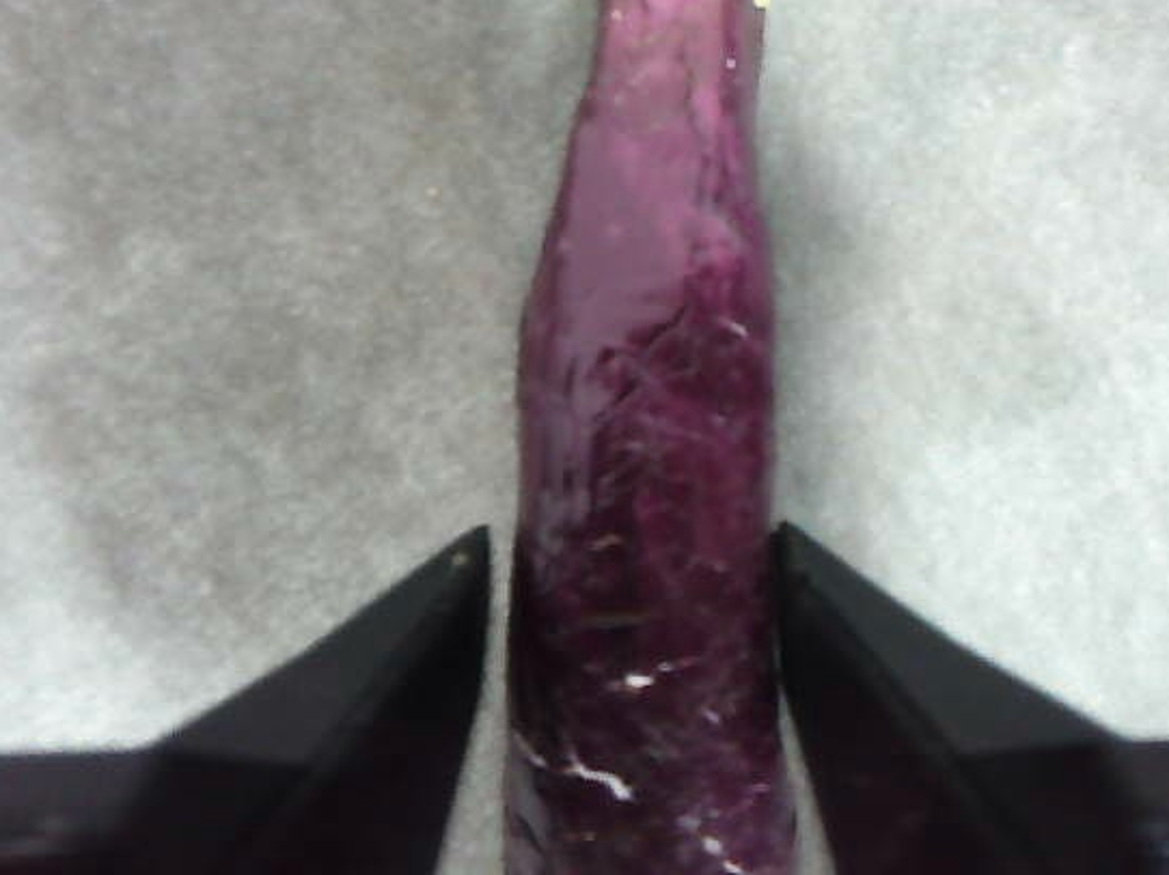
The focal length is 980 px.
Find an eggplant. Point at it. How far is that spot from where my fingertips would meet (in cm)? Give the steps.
Where the fingertips would meet: at (631, 557), depth ≈ 13.3 cm
Eggplant: at (645, 378), depth ≈ 10.7 cm
Forward = object depth - fingertip depth = 10.7 - 13.3 = -2.6 cm
Right of the fingertips ≈ 0.2 cm
Down from the fingertips ≈ -2.5 cm
Total distance = sqrt(forward^2 + right^2 + down^2) = sqrt((-2.6)^2 + 0.2^2 + (-2.5)^2) = 3.6 cm
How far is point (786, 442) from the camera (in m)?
0.157
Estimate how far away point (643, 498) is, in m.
0.106
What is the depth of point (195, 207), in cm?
15.2
